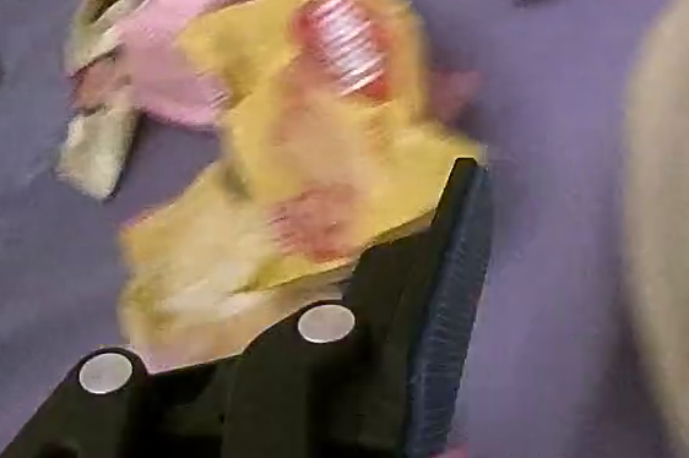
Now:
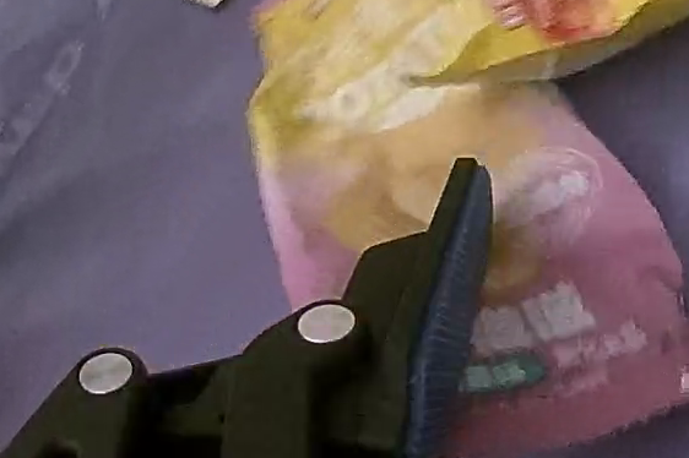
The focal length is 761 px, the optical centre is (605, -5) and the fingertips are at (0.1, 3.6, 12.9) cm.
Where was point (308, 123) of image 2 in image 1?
[167, 314]
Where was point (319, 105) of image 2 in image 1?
[173, 301]
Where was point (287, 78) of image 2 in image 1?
[148, 282]
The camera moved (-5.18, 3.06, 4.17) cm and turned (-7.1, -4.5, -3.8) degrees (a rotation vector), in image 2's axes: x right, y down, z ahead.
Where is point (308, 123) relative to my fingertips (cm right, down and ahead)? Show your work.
Same point in image 1: (167, 314)
Lens distortion: too large to triangulate
Depth ≈ 13.8 cm
Right of the camera ≈ -5.8 cm
Down from the camera ≈ 2.5 cm
Offset = (right, down, depth) − fingertips = (-5.8, 2.5, 13.8) − (0.1, 3.6, 12.9) = (-5.9, -1.1, 0.9) cm
Between the fingers? no
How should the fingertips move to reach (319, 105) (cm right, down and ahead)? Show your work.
Same point in image 1: (173, 301)
Lens distortion: too large to triangulate
Depth ≈ 14.0 cm
Right of the camera ≈ -5.6 cm
Down from the camera ≈ 2.2 cm
Offset = (right, down, depth) − fingertips = (-5.6, 2.2, 14.0) − (0.1, 3.6, 12.9) = (-5.7, -1.4, 1.1) cm
Between the fingers? no
